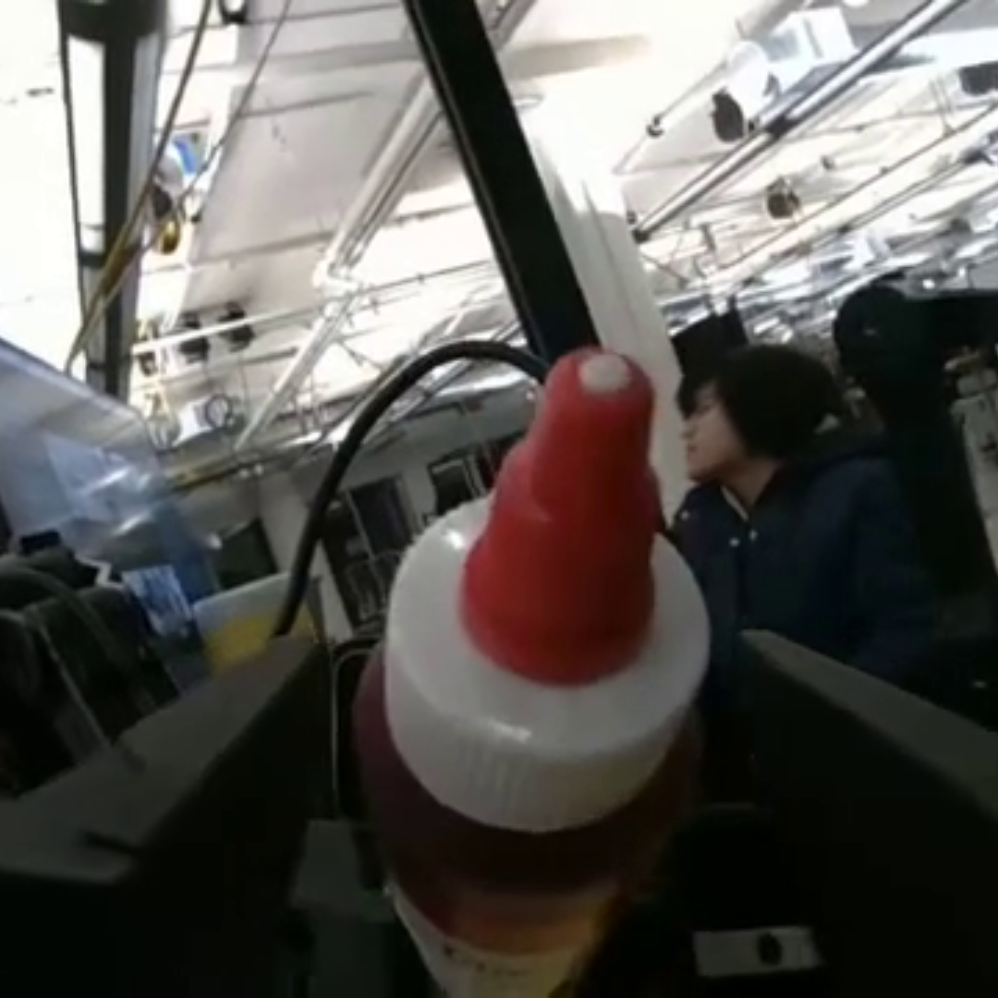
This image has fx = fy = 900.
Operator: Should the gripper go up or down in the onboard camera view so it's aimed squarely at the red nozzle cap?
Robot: up
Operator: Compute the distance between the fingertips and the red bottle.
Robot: 42 mm
